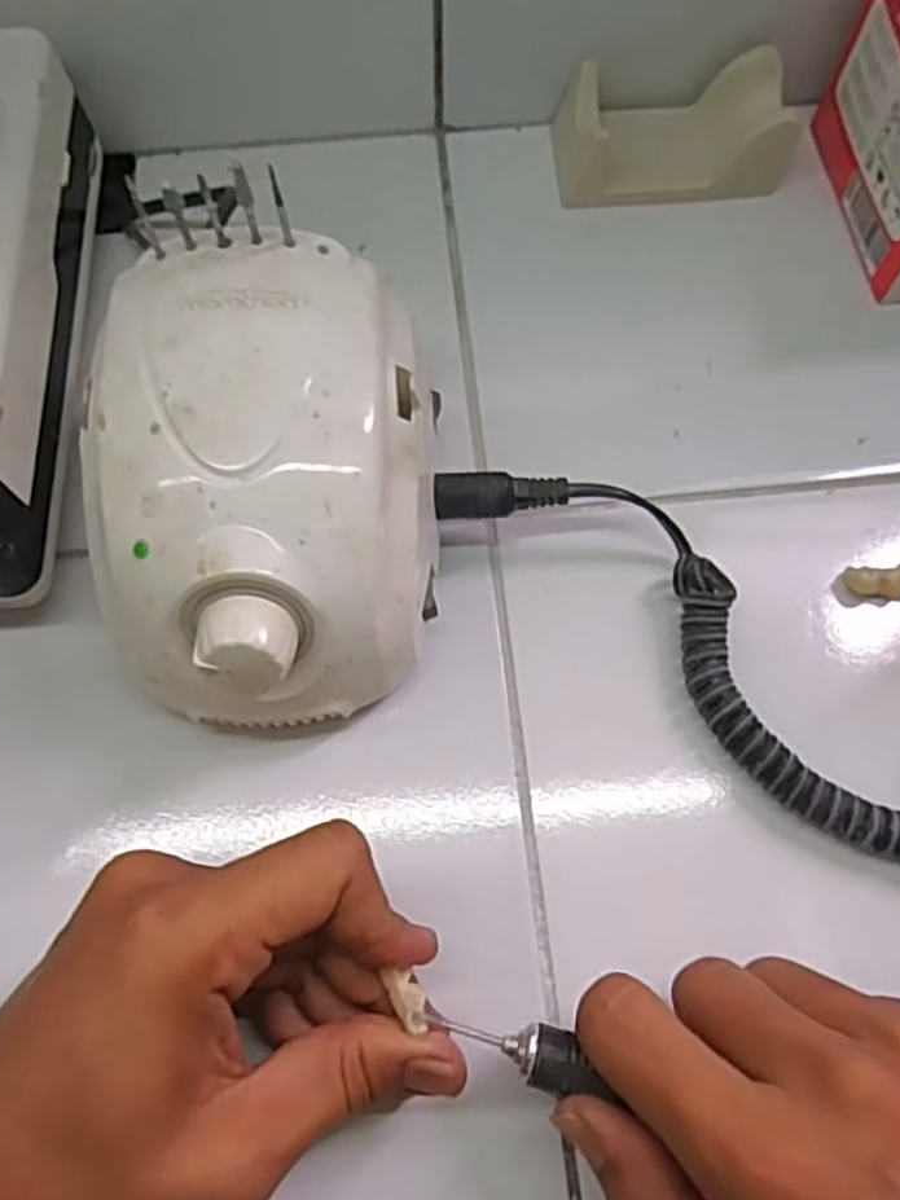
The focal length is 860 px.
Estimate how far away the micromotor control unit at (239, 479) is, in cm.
27.7
